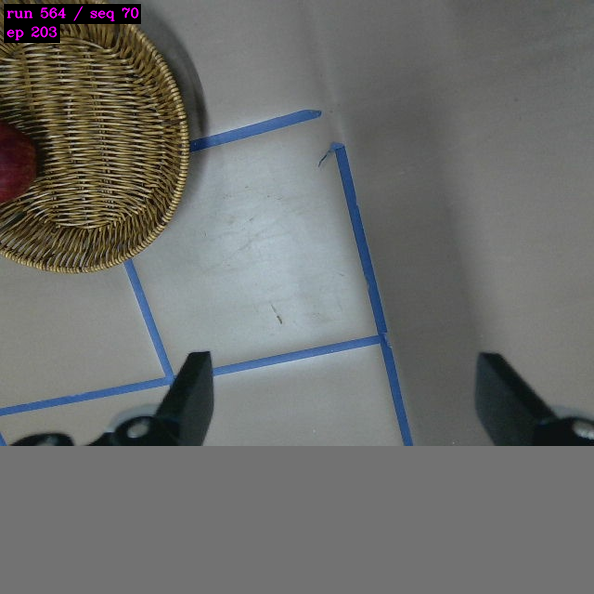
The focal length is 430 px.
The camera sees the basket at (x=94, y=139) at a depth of 40.3 centimetres.
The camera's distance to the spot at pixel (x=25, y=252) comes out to 41.1 centimetres.
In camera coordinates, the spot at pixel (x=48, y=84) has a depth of 39.1 centimetres.
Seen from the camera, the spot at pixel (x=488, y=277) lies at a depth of 42.3 centimetres.
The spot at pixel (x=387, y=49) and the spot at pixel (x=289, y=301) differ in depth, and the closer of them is the spot at pixel (x=387, y=49).
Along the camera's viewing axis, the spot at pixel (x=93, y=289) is 45.2 centimetres out.
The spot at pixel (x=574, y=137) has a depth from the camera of 38.3 centimetres.
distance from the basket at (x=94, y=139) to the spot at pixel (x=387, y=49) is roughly 27.8 centimetres
